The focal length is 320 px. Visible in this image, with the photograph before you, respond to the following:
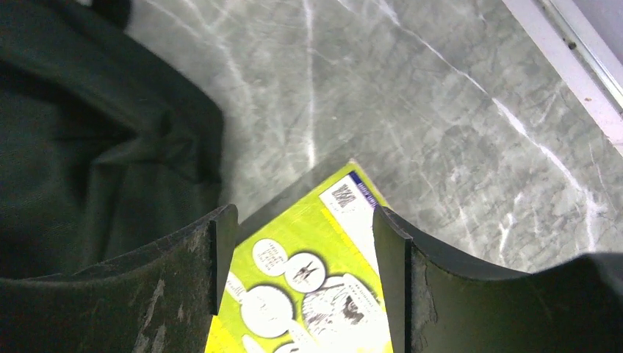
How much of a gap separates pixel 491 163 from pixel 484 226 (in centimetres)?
4.4

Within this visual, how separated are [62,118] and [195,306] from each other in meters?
0.14

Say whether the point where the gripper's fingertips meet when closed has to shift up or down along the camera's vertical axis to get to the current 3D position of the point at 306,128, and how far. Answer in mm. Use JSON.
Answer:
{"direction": "up", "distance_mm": 52}

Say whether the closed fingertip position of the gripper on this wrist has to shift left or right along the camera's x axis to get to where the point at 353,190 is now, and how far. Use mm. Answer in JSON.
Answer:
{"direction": "right", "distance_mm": 29}

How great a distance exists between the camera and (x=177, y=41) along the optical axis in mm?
232

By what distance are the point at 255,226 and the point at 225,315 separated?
6.5 cm

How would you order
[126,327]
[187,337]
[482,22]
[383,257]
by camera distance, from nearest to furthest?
[126,327] < [187,337] < [383,257] < [482,22]

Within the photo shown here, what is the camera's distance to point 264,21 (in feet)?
0.73

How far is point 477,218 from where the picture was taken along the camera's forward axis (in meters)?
0.22

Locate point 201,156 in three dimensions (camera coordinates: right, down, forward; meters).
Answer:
(-0.071, -0.011, 0.195)

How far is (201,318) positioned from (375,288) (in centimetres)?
12.9

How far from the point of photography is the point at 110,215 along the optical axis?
0.18 meters

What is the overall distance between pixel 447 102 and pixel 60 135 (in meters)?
0.23

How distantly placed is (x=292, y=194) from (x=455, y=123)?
124 millimetres

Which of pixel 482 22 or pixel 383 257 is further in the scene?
pixel 482 22

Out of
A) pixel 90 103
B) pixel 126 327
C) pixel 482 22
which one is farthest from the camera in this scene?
pixel 482 22

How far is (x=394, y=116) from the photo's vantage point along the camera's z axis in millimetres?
219

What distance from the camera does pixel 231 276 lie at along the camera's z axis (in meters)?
0.22

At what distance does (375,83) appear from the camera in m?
0.22

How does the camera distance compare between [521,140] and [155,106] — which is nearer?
[155,106]

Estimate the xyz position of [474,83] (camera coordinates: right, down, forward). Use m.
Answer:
(0.104, -0.061, 0.211)

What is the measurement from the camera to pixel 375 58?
217mm

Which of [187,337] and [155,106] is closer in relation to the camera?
[187,337]

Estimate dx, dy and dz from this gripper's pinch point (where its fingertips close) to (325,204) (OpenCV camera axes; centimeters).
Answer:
(1.1, 0.0, 5.8)

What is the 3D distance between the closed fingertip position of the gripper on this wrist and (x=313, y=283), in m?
0.08

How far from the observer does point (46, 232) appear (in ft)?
0.58

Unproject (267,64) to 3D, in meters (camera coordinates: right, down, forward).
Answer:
(-0.036, -0.079, 0.226)
